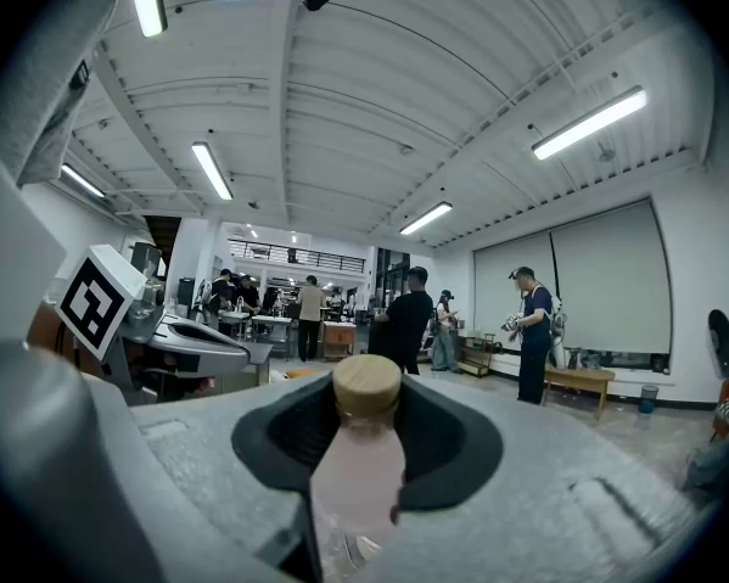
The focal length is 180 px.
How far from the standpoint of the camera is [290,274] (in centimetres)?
592.0

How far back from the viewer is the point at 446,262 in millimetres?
4553

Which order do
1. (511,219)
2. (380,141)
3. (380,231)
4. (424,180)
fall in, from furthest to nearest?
(380,231)
(511,219)
(424,180)
(380,141)

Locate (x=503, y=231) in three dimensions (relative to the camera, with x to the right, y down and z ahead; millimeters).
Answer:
(2748, -1156, 2962)

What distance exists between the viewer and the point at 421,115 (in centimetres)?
123.8

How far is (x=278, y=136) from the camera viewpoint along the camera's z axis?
1392 millimetres

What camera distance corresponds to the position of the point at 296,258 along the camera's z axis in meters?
5.79

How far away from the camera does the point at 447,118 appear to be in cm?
122.2

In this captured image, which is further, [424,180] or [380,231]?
[380,231]

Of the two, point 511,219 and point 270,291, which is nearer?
point 511,219

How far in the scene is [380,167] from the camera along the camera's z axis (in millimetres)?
2076

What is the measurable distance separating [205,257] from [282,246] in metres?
3.09

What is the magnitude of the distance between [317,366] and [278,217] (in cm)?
314.4

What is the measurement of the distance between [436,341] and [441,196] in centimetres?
270.9

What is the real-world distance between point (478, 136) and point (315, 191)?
7.981 feet

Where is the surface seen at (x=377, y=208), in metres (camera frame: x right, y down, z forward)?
(0.245, -1.529, 3.159)

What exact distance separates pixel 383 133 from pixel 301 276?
5197 mm

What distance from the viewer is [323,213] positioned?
3.44 m

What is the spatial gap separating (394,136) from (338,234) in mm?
2654

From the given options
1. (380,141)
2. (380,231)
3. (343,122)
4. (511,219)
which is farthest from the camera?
(380,231)

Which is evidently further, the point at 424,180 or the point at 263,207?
the point at 263,207

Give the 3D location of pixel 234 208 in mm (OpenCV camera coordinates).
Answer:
(-2763, -1712, 3163)

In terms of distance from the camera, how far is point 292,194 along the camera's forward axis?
2.76 metres
